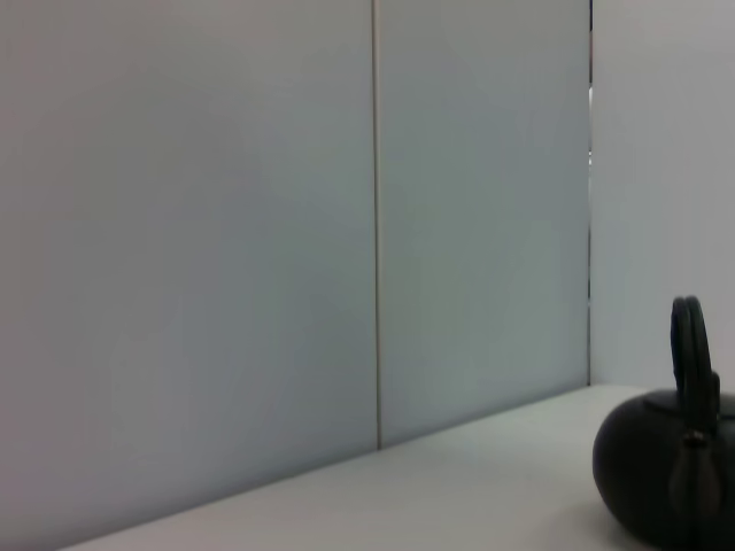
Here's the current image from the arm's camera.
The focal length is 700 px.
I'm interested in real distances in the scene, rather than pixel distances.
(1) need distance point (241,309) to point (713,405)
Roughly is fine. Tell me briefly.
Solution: Roughly 333 mm.
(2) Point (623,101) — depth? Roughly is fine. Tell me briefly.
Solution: Maybe 883 mm.
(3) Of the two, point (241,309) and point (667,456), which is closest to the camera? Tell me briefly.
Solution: point (667,456)
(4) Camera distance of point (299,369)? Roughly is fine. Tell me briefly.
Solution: Around 590 mm.
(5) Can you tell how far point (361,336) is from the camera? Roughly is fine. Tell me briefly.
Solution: Maybe 638 mm.
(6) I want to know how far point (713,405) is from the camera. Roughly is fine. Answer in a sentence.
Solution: That's 410 mm.
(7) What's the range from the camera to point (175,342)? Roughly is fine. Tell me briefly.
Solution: Roughly 513 mm.
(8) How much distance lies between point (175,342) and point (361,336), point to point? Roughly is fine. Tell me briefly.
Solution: 185 mm
